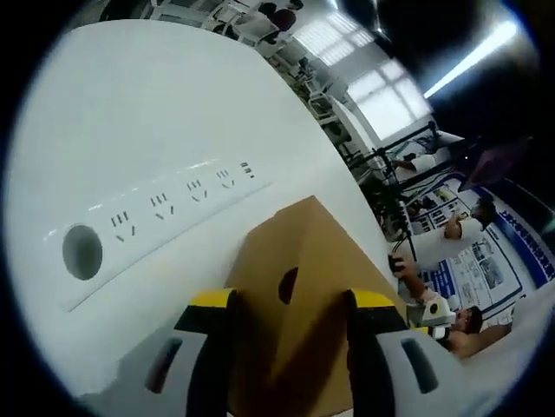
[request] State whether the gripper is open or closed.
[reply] The gripper is open, with its two fingers apart.
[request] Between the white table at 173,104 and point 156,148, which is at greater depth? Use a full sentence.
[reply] Between the white table at 173,104 and point 156,148, the more distant from the lens is the white table at 173,104.
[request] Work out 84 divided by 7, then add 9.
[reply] 21
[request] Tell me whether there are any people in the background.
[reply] Yes, there are.
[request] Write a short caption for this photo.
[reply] A gripper reaches a brown cardboard box beside a white power strip in a busy room.
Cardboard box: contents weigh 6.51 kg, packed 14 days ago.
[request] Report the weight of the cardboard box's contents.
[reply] The contents of the cardboard box weigh 6.51 kg.
